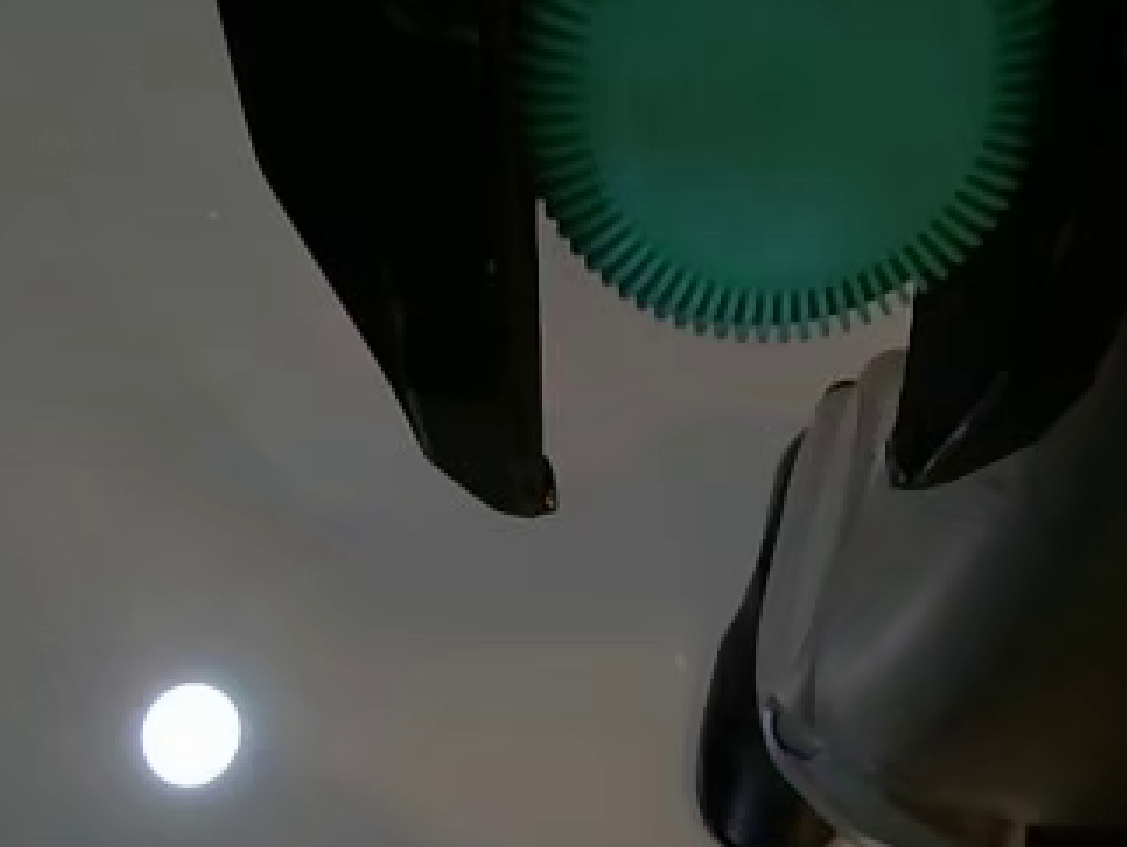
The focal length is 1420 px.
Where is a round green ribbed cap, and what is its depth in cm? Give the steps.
Location: (782, 5)
Opposite edges: (523, 73), (1037, 73)
Span in the image = 1037 - 523 = 514 px
Real span: about 2.8 cm
Distance = focal length * real span / span in the image = 1420 * 2.8 / 514 = 7.7 cm
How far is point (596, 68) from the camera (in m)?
0.078
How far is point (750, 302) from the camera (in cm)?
8.9
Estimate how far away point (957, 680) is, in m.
0.198
